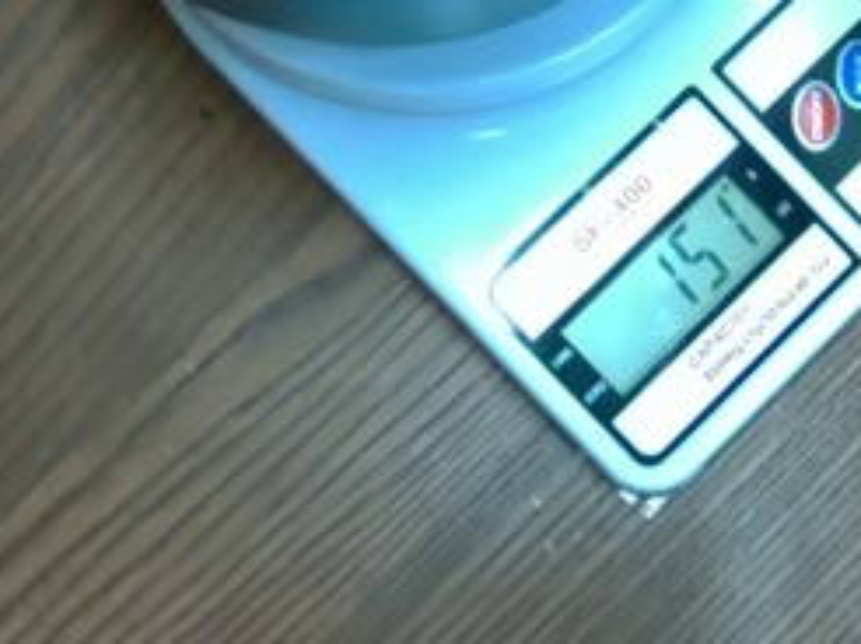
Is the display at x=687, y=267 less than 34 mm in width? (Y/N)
Y.
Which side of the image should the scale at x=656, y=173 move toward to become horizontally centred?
Left.
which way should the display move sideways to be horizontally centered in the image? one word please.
Left.
